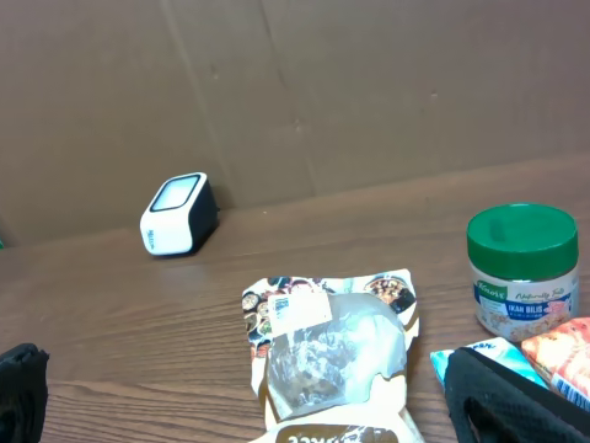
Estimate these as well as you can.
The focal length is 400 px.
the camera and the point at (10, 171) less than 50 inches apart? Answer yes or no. Yes.
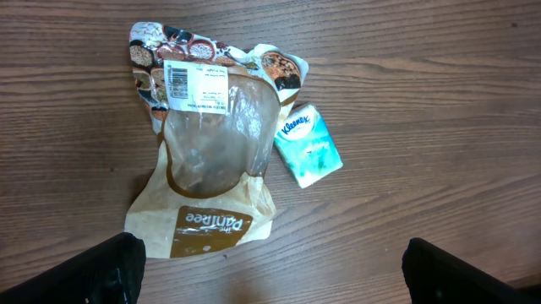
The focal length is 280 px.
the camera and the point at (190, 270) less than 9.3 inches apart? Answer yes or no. No.
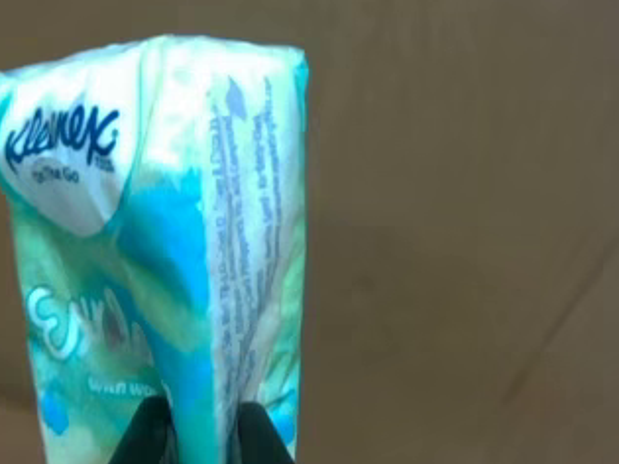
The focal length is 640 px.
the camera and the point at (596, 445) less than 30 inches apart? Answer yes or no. Yes.
